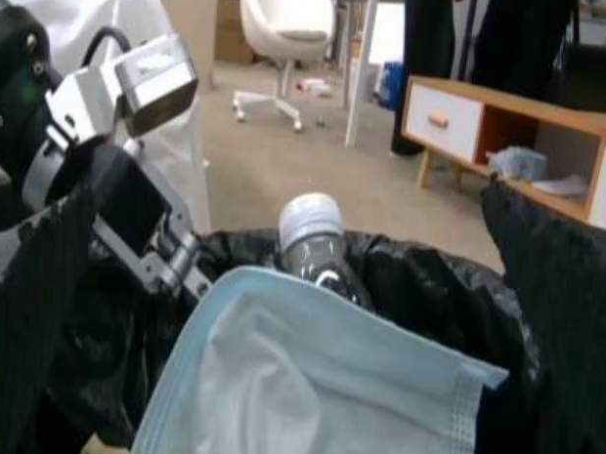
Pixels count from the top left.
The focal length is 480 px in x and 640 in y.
[request] What's the camera depth reading for the surface at (x=520, y=69) in cm? A rough figure will do. Spell it out.
[reply] Two hundred forty-six centimetres
[request] What's the camera depth reading for the surface at (x=456, y=205) in cm? A rough figure will do. Spell it out.
[reply] Two hundred nine centimetres
[request] What's the camera depth reading for the surface at (x=521, y=33) in cm? A rough figure will do. Spell it out.
[reply] Two hundred forty-two centimetres
[request] What's the camera depth reading for the surface at (x=336, y=160) in cm? A rough figure will do. Spell it out.
[reply] Two hundred thirty-eight centimetres
[request] What's the camera depth reading for the surface at (x=436, y=17) in cm? A rough figure will do. Spell it out.
[reply] Two hundred fifty centimetres
